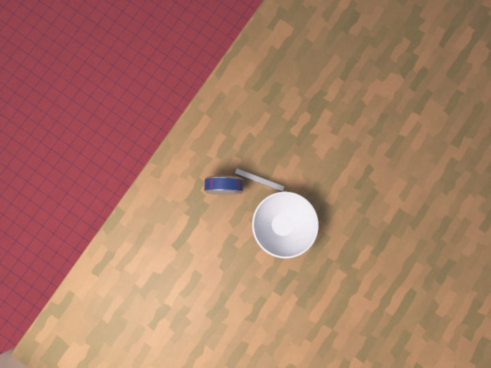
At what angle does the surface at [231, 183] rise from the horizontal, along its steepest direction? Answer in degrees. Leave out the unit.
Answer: 26
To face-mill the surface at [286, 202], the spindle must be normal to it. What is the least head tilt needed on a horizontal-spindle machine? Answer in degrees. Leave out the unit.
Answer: 38
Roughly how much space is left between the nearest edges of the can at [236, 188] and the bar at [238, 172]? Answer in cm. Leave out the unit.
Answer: 1
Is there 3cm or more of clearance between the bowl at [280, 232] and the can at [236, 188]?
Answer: Yes
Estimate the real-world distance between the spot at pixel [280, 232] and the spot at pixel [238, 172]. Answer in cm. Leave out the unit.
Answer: 17
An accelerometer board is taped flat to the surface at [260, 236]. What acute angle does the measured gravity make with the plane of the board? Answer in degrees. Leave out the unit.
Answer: 31
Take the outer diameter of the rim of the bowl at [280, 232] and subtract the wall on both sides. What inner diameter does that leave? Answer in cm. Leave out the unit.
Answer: 13
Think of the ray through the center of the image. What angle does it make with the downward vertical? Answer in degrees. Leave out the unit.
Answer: 6
